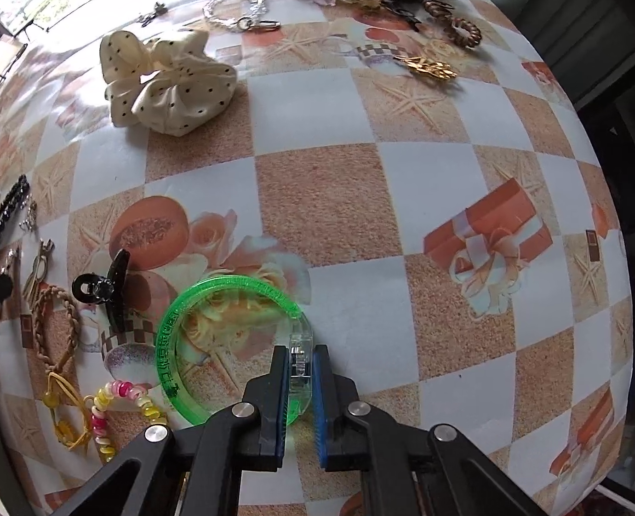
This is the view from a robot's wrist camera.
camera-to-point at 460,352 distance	12.9 cm
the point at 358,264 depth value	13.4 cm
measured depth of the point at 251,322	12.7 cm
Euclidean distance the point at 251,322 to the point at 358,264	5.7 cm
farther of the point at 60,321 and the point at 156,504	the point at 60,321
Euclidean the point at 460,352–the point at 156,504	14.4 cm
